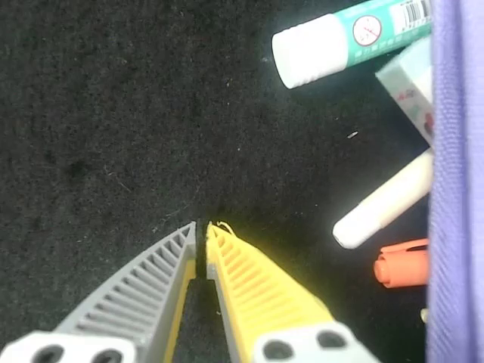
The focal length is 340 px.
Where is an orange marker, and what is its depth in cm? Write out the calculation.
Pixel: (401, 264)
Edges: (400, 242), (403, 287)
Size in the image = √((403 − 400)² + (287 − 242)²) = 45 px
True size ≈ 1.8 cm
Distance = focal length × true size / size in the image = 340 × 1.8 / 45 = 13.6 cm
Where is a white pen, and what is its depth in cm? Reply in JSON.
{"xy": [386, 200], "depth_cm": 13.9}
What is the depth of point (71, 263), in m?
0.15
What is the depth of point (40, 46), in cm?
16.5
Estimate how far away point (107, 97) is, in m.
0.16
